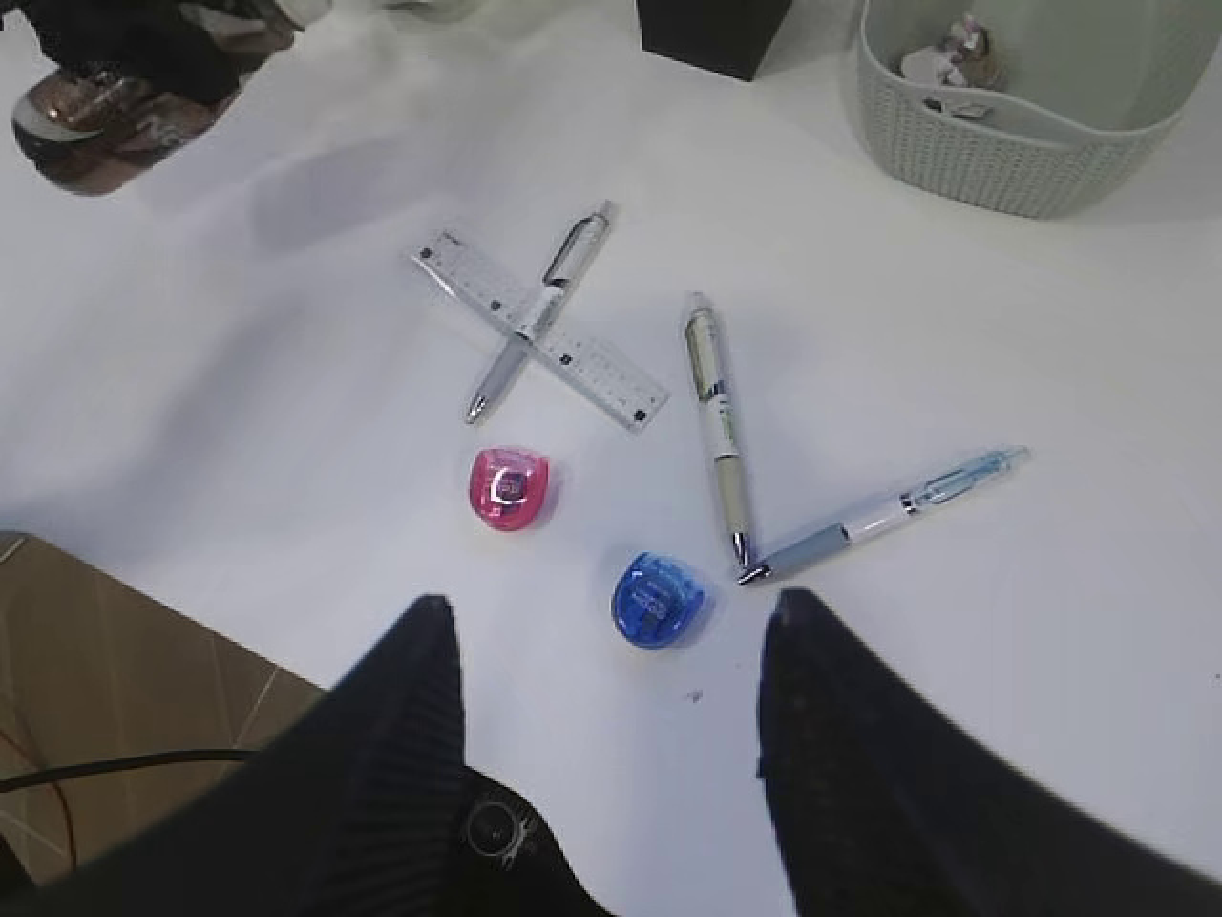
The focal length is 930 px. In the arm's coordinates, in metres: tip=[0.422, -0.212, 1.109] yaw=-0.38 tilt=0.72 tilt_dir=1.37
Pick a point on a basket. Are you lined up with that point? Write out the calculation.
Basket: at (1032, 134)
Going straight down, the gripper lands at: (705, 666)
Gap right in the image ~ 0.157 m
Gap up in the image ~ 0.227 m
Image right, in the arm's axes = (cos(yaw), sin(yaw)) = (cos(-0.38), sin(-0.38)) = (0.929, -0.371)
Image up, in the arm's axes = (-sin(yaw), cos(yaw)) = (0.371, 0.929)
Move = gap right * image right + gap up * image up = 0.157 * (0.929, -0.371) + 0.227 * (0.371, 0.929) = (0.230, 0.153) m
Goal = tip + move = (0.422, -0.212) + (0.230, 0.153) = (0.652, -0.059) m
Distance to move = sqrt(0.230**2 + 0.153**2) = 0.276 m
Lined up (within 0.02 m)? 0.276 >= 0.02, so no
